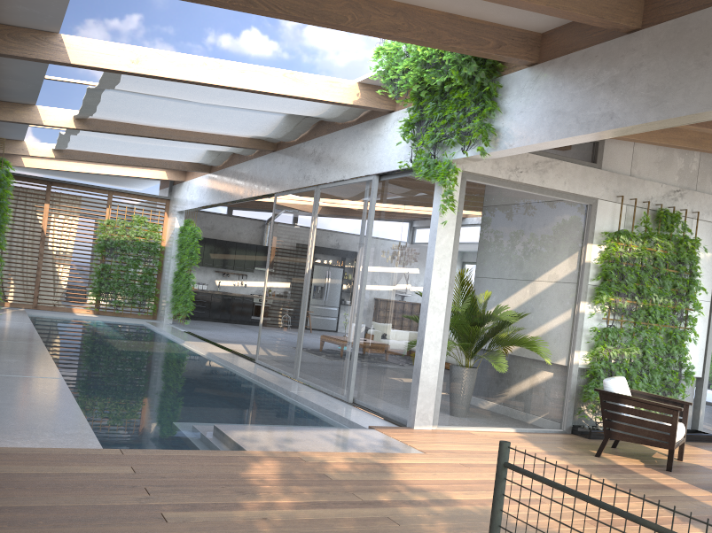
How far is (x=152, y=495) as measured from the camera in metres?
4.55

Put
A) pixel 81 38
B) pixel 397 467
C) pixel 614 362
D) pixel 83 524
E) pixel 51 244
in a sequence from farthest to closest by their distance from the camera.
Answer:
1. pixel 51 244
2. pixel 614 362
3. pixel 81 38
4. pixel 397 467
5. pixel 83 524

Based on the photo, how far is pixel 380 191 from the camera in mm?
9367

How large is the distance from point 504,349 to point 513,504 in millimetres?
3195

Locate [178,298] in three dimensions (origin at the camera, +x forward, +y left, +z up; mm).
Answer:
(18542, 4151, -764)

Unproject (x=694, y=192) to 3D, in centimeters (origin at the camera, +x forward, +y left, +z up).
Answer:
(934, -406, 89)

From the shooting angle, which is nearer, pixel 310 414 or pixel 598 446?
pixel 598 446

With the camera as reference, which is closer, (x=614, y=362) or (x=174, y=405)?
(x=174, y=405)

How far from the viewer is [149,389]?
9.06 m

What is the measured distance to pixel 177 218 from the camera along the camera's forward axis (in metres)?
19.4

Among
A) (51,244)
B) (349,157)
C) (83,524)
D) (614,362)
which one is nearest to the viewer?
(83,524)

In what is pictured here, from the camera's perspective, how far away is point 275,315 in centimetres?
1199

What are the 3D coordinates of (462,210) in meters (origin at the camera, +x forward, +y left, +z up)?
(8.00, -1.08, 0.57)

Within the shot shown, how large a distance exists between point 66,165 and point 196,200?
10.0 ft

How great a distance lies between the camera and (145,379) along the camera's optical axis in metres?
9.80

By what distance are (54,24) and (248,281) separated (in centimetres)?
1575

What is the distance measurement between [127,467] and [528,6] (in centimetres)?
404

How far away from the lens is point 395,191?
355 inches

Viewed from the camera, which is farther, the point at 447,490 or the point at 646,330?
the point at 646,330

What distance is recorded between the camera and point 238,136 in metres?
12.7

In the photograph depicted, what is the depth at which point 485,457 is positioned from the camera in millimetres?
6770

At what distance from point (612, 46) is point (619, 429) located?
11.6 feet

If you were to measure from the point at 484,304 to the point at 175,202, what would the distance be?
1298 cm
